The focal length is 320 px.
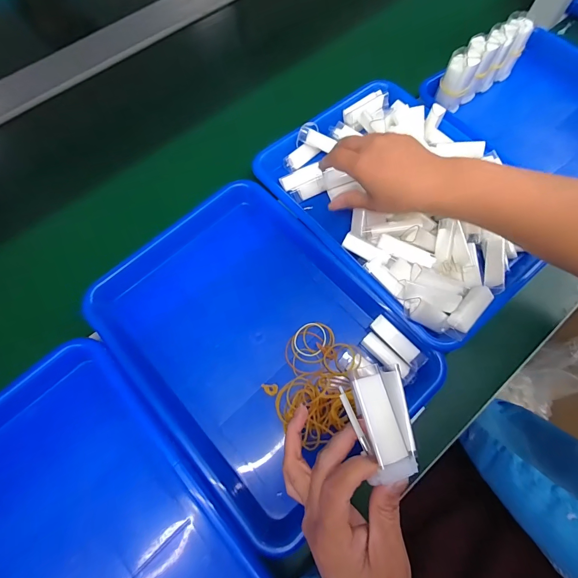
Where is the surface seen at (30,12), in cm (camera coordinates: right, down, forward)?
(-95.0, -101.8, 118.6)

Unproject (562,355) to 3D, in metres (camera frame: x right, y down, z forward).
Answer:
(0.543, 0.133, 0.641)

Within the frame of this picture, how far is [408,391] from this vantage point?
33.5 cm

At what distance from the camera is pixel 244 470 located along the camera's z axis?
0.32m

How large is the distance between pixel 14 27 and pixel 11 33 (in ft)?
0.24

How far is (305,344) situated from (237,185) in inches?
8.25

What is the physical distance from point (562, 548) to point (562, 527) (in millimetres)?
12

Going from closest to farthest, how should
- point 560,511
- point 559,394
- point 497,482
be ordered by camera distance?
point 560,511, point 497,482, point 559,394

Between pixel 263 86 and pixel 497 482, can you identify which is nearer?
pixel 497 482

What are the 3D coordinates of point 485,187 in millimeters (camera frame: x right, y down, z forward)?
(161, -83, 265)

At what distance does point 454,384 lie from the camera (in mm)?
346

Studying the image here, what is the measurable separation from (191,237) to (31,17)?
149.8 cm

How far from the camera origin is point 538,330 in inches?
14.30

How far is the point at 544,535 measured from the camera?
0.659 ft

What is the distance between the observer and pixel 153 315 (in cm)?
37.3

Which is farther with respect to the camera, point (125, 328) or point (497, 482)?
point (125, 328)

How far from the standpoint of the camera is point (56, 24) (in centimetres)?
124.8

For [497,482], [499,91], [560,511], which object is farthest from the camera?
[499,91]

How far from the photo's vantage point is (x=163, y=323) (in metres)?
0.38

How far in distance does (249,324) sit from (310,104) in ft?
1.84

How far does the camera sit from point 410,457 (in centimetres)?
21.4

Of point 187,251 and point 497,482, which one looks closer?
point 497,482

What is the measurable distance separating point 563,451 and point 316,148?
420 millimetres
